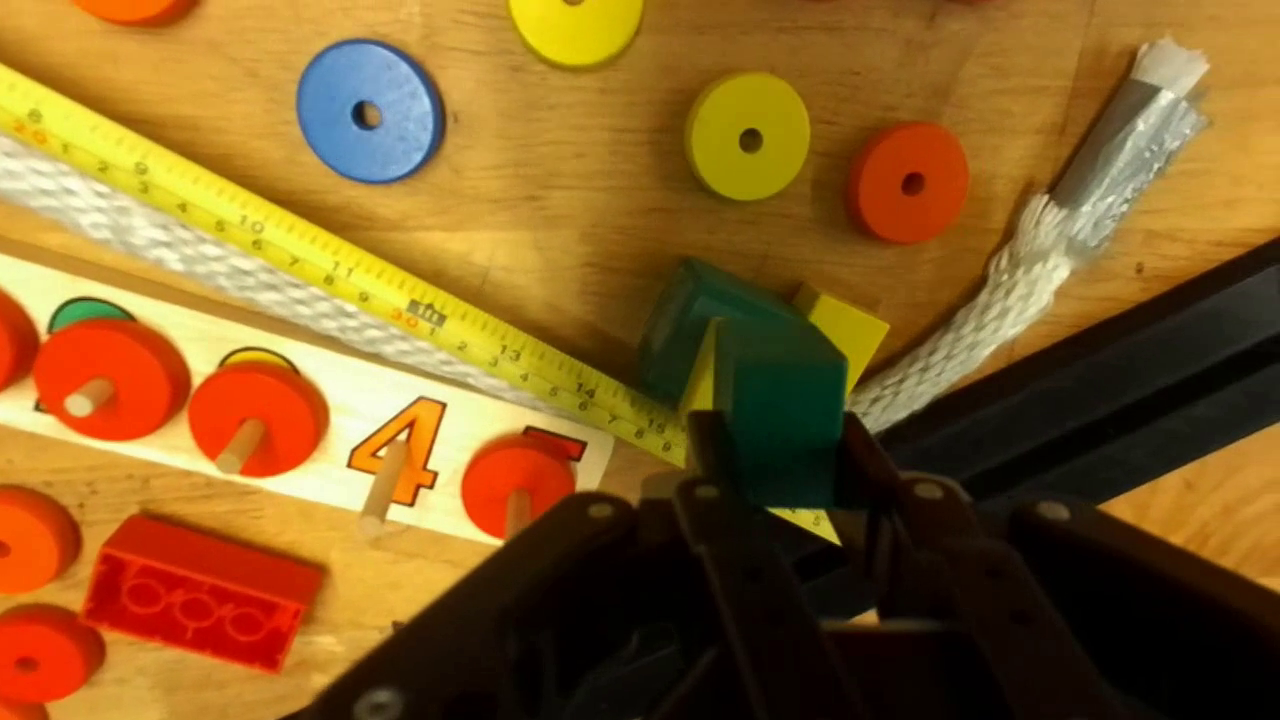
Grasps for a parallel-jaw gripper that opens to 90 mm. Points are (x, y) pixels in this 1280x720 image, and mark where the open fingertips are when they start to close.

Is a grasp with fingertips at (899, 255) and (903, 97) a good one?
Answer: Yes

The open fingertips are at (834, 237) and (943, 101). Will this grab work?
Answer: Yes

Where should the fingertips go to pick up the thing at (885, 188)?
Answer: [[861, 267], [944, 86]]

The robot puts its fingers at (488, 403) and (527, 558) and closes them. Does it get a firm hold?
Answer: Yes

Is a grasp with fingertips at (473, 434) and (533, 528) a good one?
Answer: Yes

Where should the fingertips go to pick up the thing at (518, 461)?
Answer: [[478, 380], [536, 576]]

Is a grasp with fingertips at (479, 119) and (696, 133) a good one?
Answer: No

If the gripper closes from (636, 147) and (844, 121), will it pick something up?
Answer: Yes

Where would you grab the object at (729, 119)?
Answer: [[701, 224], [783, 38]]

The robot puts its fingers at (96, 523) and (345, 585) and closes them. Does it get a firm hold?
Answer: Yes

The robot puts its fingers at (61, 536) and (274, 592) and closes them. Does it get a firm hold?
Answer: No

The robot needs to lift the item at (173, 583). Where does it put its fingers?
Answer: [[83, 541], [342, 610]]

